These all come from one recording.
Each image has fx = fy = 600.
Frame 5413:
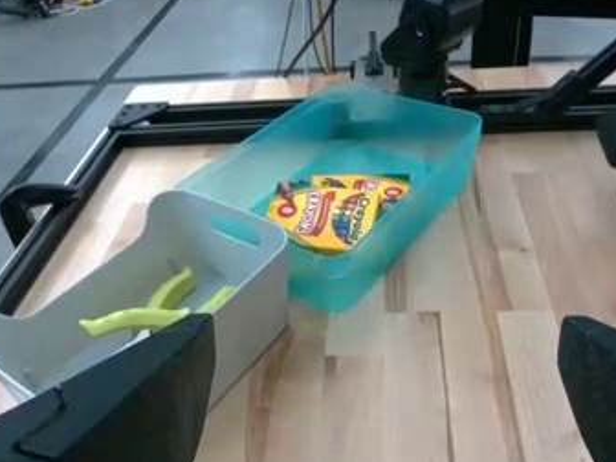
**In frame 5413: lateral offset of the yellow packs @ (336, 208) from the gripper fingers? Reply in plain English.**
Centering the tool tip on the yellow packs @ (336, 208) calls for a sideways translation of 9 millimetres to the left.

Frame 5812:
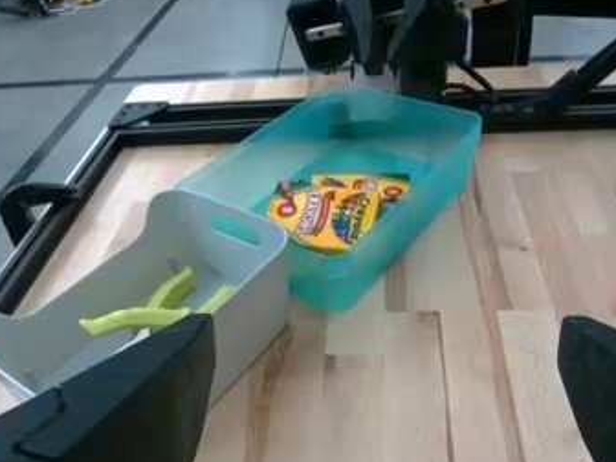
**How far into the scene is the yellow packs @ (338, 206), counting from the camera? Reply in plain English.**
The distance from the camera to the yellow packs @ (338, 206) comes out to 556 millimetres.

